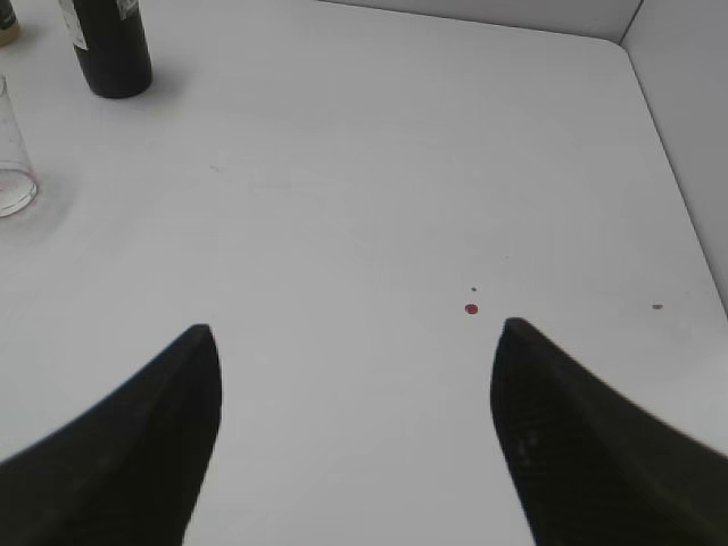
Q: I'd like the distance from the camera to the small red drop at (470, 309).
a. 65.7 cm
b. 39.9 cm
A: b
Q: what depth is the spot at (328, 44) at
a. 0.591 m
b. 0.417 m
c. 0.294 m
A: a
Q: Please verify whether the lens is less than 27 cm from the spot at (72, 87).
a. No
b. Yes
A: a
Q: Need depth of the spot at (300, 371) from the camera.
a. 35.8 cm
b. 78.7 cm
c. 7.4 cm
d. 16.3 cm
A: a
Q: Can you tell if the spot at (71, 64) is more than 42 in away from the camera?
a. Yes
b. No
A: b
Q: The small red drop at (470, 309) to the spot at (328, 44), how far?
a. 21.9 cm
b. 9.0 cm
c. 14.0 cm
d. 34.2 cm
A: d
